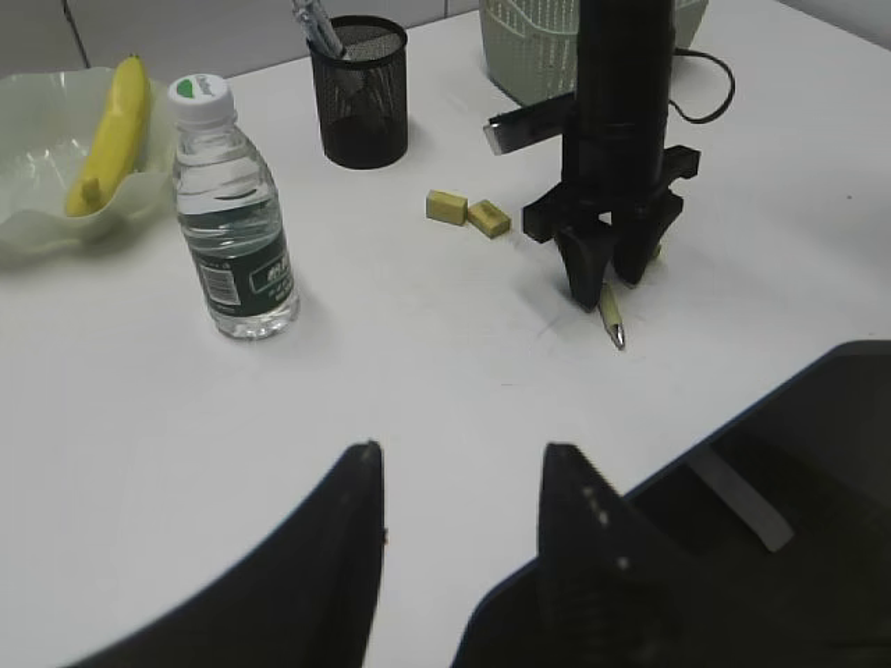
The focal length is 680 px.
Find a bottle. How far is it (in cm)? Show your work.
Location: (234, 228)
Opposite edges: (201, 74), (254, 340)
Size in the image = sqrt((254 - 201)^2 + (340 - 74)^2) = 271 px
Actual size: about 17.2 cm
Depth = focal length * actual size / size in the image = 680 * 17.2 / 271 = 43.2 cm
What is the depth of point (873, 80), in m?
0.721
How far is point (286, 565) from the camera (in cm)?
8.0
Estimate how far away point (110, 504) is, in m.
0.377
